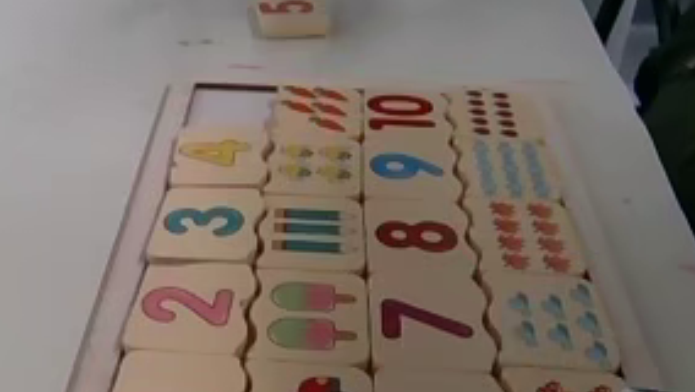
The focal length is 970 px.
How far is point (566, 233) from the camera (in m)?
0.26
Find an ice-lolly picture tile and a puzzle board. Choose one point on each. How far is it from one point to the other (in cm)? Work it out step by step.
Ice-lolly picture tile: at (546, 322), depth ≈ 23.0 cm
Puzzle board: at (363, 339), depth ≈ 22.5 cm
Gap across the image ≈ 4.5 cm
Depth gap = 23.0 - 22.5 = 0.5 cm
Total distance = sqrt(gap across the image^2 + depth gap^2) = sqrt(4.5^2 + 0.5^2) = 4.5 cm
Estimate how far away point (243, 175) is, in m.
0.28
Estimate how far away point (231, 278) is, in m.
0.24
